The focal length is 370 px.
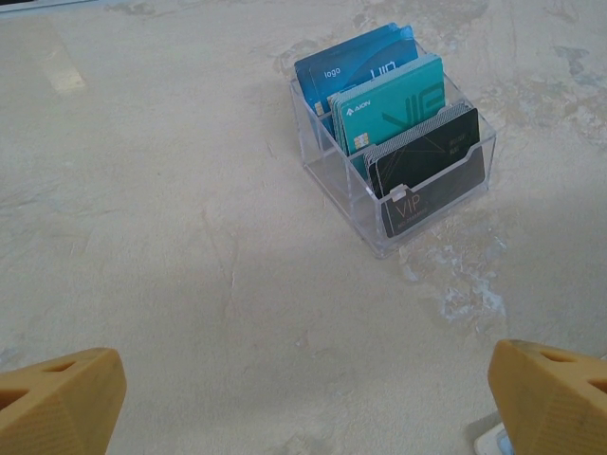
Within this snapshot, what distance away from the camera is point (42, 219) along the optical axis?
26.6 cm

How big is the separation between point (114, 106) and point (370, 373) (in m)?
0.299

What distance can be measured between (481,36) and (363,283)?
297 mm

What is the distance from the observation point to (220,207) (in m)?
0.271

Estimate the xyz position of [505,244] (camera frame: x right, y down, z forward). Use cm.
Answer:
(14.3, 1.3, 25.5)

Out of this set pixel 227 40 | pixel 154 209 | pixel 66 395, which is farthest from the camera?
pixel 227 40

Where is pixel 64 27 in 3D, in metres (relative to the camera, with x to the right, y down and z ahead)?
(-0.243, -0.205, 0.379)

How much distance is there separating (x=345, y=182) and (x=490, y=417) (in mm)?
158

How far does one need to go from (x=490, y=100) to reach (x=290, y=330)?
0.866ft

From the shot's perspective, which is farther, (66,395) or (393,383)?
(393,383)

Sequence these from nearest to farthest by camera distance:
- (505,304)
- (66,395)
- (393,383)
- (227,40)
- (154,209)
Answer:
1. (66,395)
2. (393,383)
3. (505,304)
4. (154,209)
5. (227,40)

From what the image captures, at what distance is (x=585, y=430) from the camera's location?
0.212 feet

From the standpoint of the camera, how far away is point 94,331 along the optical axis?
0.227m

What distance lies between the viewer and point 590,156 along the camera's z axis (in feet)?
0.959

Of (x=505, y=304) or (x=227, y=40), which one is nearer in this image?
(x=505, y=304)

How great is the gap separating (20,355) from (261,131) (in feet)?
0.737

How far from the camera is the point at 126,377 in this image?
0.214 meters

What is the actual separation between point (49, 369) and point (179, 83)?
30.7 cm

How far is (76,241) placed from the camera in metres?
0.257

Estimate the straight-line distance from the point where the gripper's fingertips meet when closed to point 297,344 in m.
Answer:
0.135

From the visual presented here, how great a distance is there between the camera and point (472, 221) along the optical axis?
26.4cm

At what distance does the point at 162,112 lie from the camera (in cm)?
31.8

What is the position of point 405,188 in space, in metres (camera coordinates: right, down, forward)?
(0.064, -0.022, 0.224)

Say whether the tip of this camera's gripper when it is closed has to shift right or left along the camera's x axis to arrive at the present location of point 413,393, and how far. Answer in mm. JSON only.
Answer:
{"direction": "right", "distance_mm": 64}

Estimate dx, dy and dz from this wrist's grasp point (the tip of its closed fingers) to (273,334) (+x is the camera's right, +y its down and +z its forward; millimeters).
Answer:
(-17, 32, 132)

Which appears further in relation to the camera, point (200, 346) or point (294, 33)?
point (294, 33)

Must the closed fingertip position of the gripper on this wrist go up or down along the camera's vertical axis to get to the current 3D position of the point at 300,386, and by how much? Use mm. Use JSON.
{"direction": "down", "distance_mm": 58}
